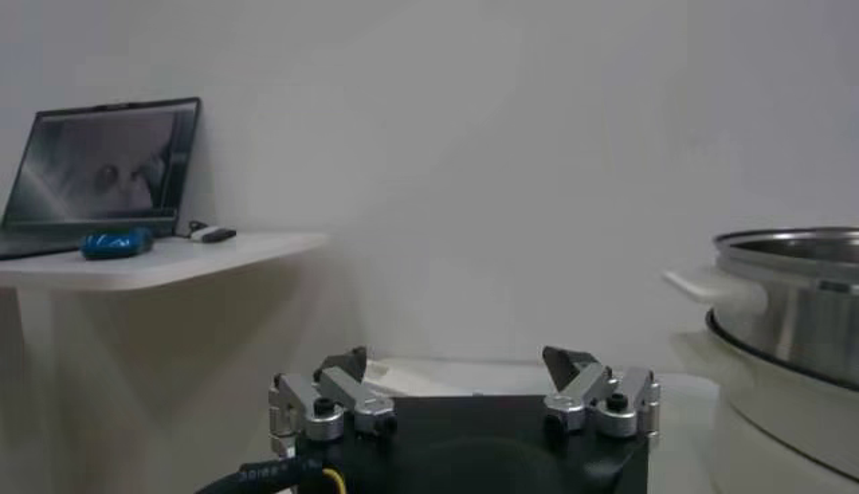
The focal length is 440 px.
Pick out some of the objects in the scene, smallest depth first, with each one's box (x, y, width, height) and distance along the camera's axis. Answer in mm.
- silver steamer pot: [664, 227, 195, 255]; 287 mm
- white plastic object: [663, 266, 105, 49]; 323 mm
- blue computer mouse: [81, 228, 72, 32]; 450 mm
- black laptop: [0, 98, 201, 161]; 753 mm

